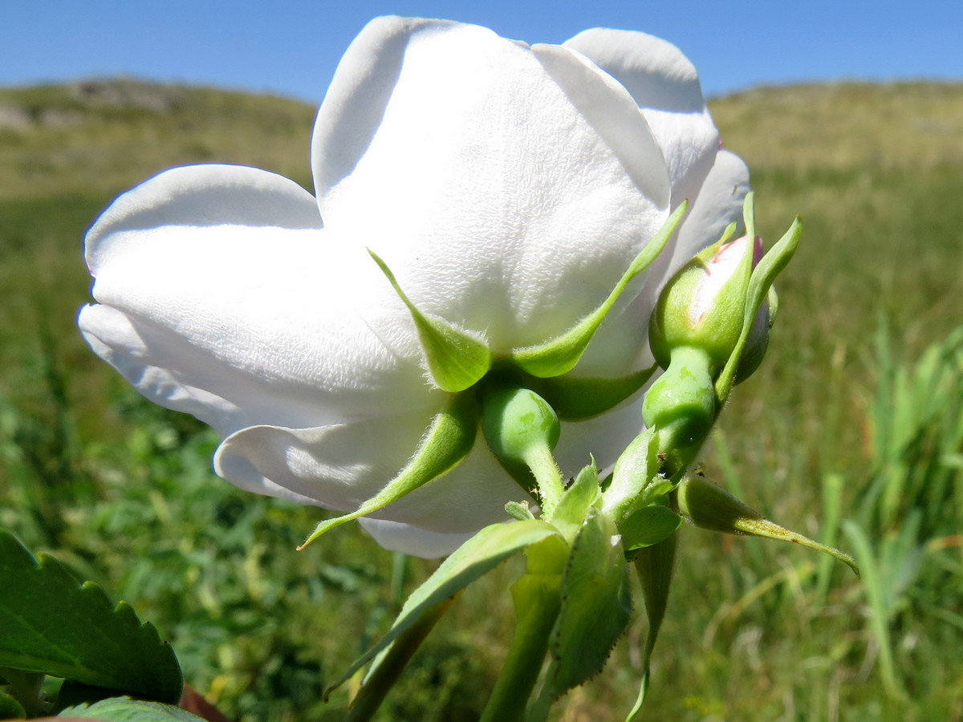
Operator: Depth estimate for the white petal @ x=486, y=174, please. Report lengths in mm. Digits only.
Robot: 107
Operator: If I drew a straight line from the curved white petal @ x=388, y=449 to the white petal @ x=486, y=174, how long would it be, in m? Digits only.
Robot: 0.03
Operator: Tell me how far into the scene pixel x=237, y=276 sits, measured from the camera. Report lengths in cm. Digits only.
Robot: 11
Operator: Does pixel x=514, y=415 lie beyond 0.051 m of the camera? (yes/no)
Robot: Yes
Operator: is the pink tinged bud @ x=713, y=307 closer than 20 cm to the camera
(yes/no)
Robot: Yes
